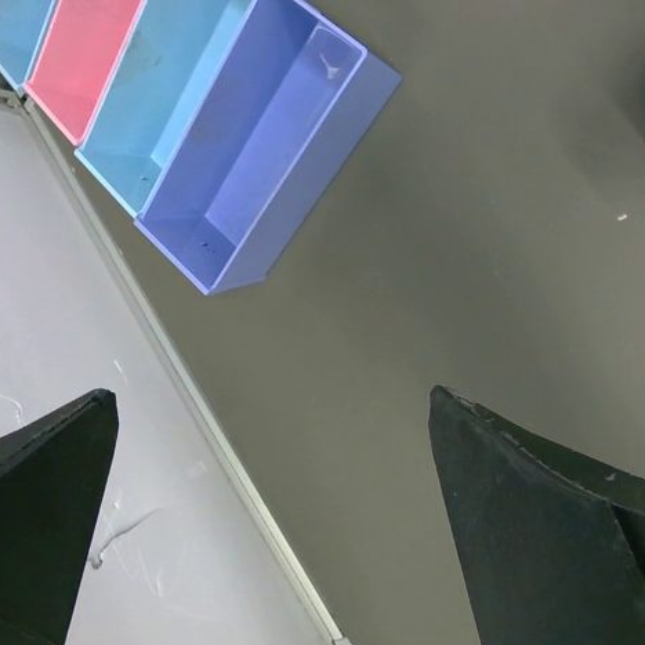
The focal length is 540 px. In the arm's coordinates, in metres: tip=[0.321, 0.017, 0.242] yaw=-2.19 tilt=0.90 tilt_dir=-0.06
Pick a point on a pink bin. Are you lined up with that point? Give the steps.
Pink bin: at (89, 33)
Spot straight below the gripper: (475, 318)
Gap right in the picture: about -0.277 m
Gap up in the picture: about 0.208 m
Picture right, in the arm's axes = (cos(yaw), sin(yaw)) = (cos(-2.19), sin(-2.19)) = (-0.580, -0.814)
Picture up, in the arm's axes = (-sin(yaw), cos(yaw)) = (0.814, -0.580)
Move = gap right * picture right + gap up * picture up = -0.277 * (-0.580, -0.814) + 0.208 * (0.814, -0.580) = (0.330, 0.105) m
Goal = tip + move = (0.321, 0.017) + (0.330, 0.105) = (0.651, 0.122) m
Distance to move = sqrt(0.330^2 + 0.105^2) = 0.346 m
Lined up (within 0.02 m)? 0.346 >= 0.02, so no
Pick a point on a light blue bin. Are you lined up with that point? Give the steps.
Light blue bin: at (8, 35)
Spot straight below the gripper: (475, 318)
Gap right in the picture: about -0.356 m
Gap up in the picture: about 0.219 m
Picture right, in the arm's axes = (cos(yaw), sin(yaw)) = (cos(-2.19), sin(-2.19)) = (-0.580, -0.814)
Picture up, in the arm's axes = (-sin(yaw), cos(yaw)) = (0.814, -0.580)
Move = gap right * picture right + gap up * picture up = -0.356 * (-0.580, -0.814) + 0.219 * (0.814, -0.580) = (0.385, 0.163) m
Goal = tip + move = (0.321, 0.017) + (0.385, 0.163) = (0.706, 0.180) m
Distance to move = sqrt(0.385^2 + 0.163^2) = 0.418 m
Lined up (within 0.02 m)? 0.418 >= 0.02, so no
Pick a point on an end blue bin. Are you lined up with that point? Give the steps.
End blue bin: at (297, 93)
Spot straight below the gripper: (475, 318)
Gap right in the picture: about -0.118 m
Gap up in the picture: about 0.147 m
Picture right, in the arm's axes = (cos(yaw), sin(yaw)) = (cos(-2.19), sin(-2.19)) = (-0.580, -0.814)
Picture up, in the arm's axes = (-sin(yaw), cos(yaw)) = (0.814, -0.580)
Move = gap right * picture right + gap up * picture up = -0.118 * (-0.580, -0.814) + 0.147 * (0.814, -0.580) = (0.188, 0.011) m
Goal = tip + move = (0.321, 0.017) + (0.188, 0.011) = (0.509, 0.028) m
Distance to move = sqrt(0.188^2 + 0.011^2) = 0.188 m
Lined up (within 0.02 m)? 0.188 >= 0.02, so no
